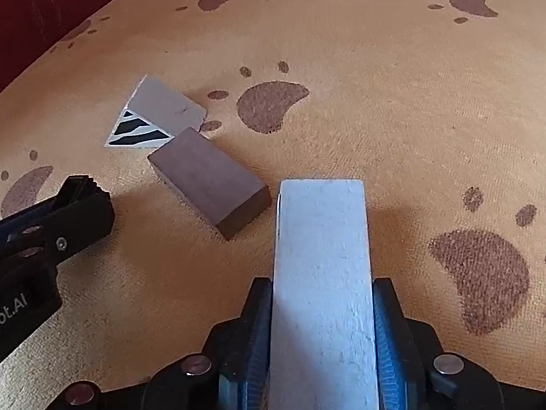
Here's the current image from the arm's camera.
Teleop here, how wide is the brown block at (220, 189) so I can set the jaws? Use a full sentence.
The physical width of the brown block at (220, 189) comes out to 2.6cm.

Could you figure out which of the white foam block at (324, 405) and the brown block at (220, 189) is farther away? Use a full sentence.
Of the white foam block at (324, 405) and the brown block at (220, 189), the one sitting further away is the brown block.

